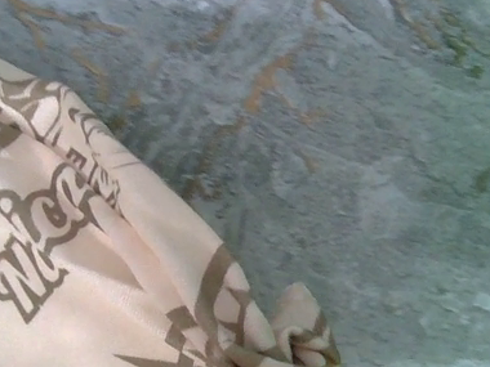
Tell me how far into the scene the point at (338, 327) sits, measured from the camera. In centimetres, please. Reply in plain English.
The camera is separated from the point at (338, 327) by 14.4 cm.
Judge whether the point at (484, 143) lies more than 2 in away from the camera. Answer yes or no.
yes
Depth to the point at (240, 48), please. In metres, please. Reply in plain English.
The point at (240, 48) appears at a camera distance of 0.141 m.
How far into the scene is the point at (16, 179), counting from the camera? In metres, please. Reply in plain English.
The distance between the lens and the point at (16, 179) is 0.126 m.
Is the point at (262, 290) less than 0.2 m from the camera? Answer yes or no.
yes
